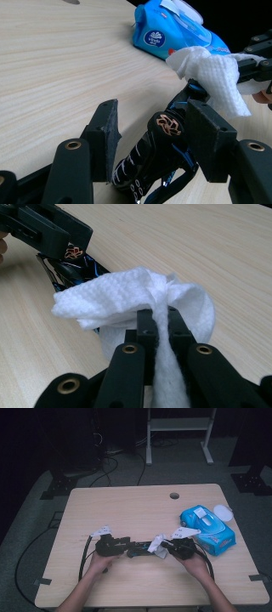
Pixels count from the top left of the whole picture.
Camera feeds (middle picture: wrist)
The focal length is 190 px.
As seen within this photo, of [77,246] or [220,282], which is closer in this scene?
[77,246]

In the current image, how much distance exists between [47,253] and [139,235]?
18.3 centimetres

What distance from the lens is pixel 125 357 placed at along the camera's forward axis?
65 mm

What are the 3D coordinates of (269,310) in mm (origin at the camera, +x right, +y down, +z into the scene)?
(149, 5, 203)

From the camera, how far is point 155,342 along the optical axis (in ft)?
0.251

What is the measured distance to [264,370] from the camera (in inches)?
6.37

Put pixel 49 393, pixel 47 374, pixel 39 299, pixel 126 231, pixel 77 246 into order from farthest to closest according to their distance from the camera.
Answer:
pixel 126 231
pixel 39 299
pixel 77 246
pixel 47 374
pixel 49 393

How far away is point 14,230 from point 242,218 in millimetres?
364

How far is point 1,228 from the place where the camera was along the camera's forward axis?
0.138m

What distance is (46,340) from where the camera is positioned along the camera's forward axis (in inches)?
7.06

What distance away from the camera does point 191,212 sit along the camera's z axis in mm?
347

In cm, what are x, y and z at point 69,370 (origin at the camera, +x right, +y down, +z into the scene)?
(-5.9, 5.7, 16.1)

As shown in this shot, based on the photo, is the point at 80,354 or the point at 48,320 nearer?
the point at 80,354

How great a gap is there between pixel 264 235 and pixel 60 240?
0.318m

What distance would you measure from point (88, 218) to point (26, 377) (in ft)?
0.921

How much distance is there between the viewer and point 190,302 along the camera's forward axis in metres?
0.106

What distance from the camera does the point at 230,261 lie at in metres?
0.257
